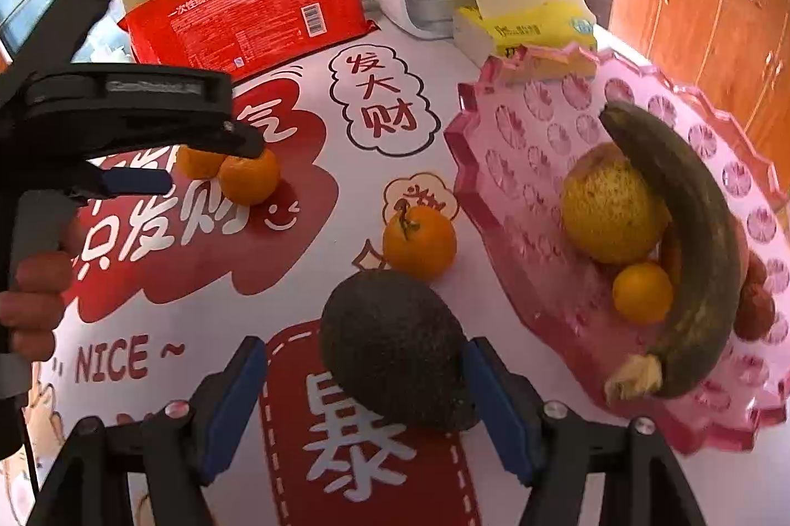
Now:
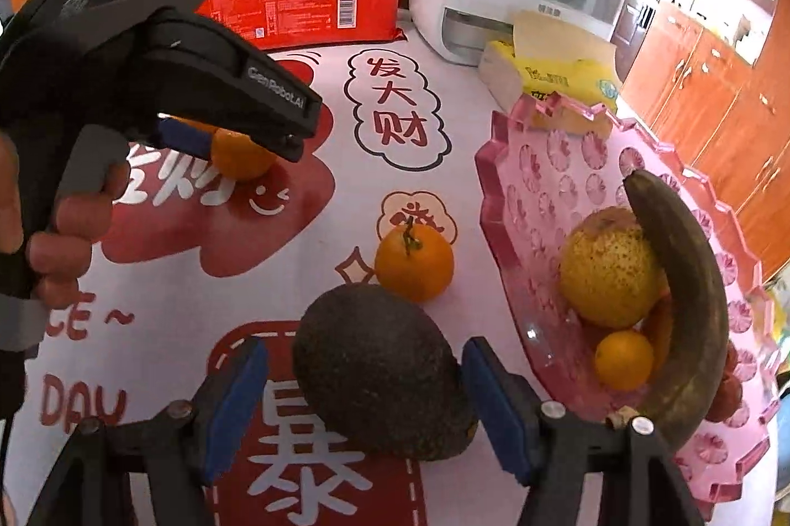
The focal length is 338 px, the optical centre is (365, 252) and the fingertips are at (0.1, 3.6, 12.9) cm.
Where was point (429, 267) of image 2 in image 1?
[430, 245]
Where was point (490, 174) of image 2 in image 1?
[460, 145]
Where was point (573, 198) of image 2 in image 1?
[565, 144]
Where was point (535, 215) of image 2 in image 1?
[525, 171]
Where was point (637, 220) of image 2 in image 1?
[623, 152]
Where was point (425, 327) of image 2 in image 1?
[428, 304]
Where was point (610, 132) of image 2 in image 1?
[594, 68]
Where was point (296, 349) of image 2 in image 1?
[323, 344]
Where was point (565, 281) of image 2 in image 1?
[569, 227]
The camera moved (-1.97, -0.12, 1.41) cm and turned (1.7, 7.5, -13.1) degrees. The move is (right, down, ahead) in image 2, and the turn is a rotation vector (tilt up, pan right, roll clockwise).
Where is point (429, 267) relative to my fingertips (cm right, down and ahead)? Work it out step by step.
Same point in image 1: (430, 245)
Lens distortion: small
With the camera's turn undone = (430, 245) rotated by (-1.7, -7.5, 13.1) degrees = (384, 265)
Disparity in x = 384 − 429 = -45 px
Pixels from centre = 384 − 365 = 19 px
Depth = (focal length × move right − pixels from centre × move ahead) ÷ disparity = (338 × (-1.97) − 19 × 1.41) ÷ (-45) = (-665.86 − 26.79) ÷ (-45) = -692.65 ÷ (-45) = 15.4 cm
Right of the camera = (x − centre x) × depth ÷ focal length = (429 − 365) × 15.4 ÷ 338 = 2.9 cm
Down from the camera = (y − centre y) × depth ÷ focal length = (267 − 252) × 15.4 ÷ 338 = 0.7 cm
From the fingertips = (right, down, depth) − fingertips = (2.9, 0.7, 15.4) − (0.1, 3.6, 12.9) = (2.8, -2.9, 2.5) cm
Would the fingertips close on that exact spot? no
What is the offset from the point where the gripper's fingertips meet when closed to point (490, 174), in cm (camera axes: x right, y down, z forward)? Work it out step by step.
Same point in image 1: (460, 145)
Lens distortion: small
With the camera's turn undone = (460, 145) rotated by (-1.7, -7.5, 13.1) degrees = (433, 177)
Disparity in x = 433 − 490 = -57 px
Pixels from centre = 433 − 365 = 68 px
Depth = (focal length × move right − pixels from centre × move ahead) ÷ disparity = (338 × (-1.97) − 68 × 1.41) ÷ (-57) = (-665.86 − 95.88) ÷ (-57) = -761.74 ÷ (-57) = 13.4 cm
Right of the camera ≈ 5.3 cm
Down from the camera ≈ -3.3 cm
From the fingertips = (right, down, depth) − fingertips = (5.3, -3.3, 13.4) − (0.1, 3.6, 12.9) = (5.2, -6.9, 0.5) cm
Would the fingertips close on that exact spot? no
